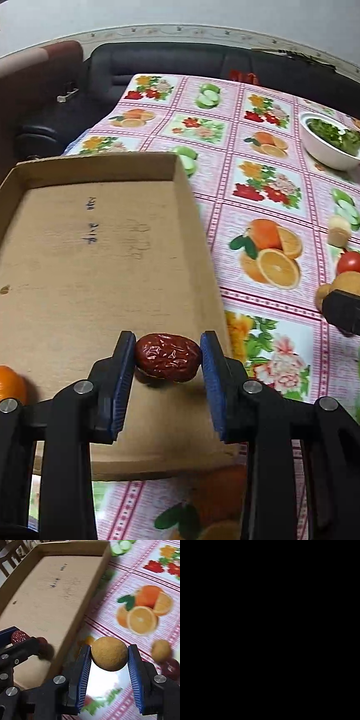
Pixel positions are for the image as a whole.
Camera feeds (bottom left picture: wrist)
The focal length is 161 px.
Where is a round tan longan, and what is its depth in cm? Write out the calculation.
Location: (109, 654)
Edge pixels: (109, 636), (109, 671)
Span in the image = 671 - 636 = 35 px
True span ≈ 2.6 cm
Depth = focal length * true span / span in the image = 161 * 2.6 / 35 = 12.0 cm
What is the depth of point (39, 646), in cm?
16.6
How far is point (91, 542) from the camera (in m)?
0.313
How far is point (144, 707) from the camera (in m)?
0.063
